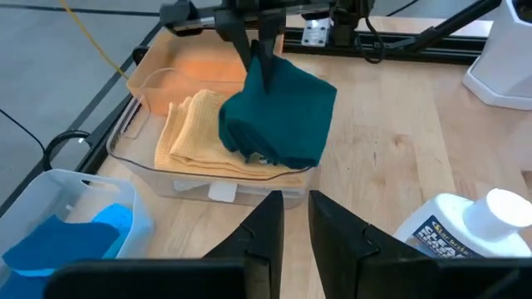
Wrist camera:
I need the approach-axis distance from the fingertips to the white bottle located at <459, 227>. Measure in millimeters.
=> 66 millimeters
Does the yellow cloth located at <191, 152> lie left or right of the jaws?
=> left
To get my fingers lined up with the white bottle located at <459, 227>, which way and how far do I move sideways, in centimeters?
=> right 12.8 centimeters
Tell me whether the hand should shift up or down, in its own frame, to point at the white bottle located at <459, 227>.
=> down
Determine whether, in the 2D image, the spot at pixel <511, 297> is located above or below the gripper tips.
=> below
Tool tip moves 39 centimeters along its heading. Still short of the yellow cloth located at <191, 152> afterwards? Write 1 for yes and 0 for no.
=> 0
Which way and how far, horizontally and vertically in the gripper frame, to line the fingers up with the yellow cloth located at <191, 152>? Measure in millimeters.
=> left 102 millimeters, then down 54 millimeters
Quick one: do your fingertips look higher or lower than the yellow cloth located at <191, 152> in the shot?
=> lower
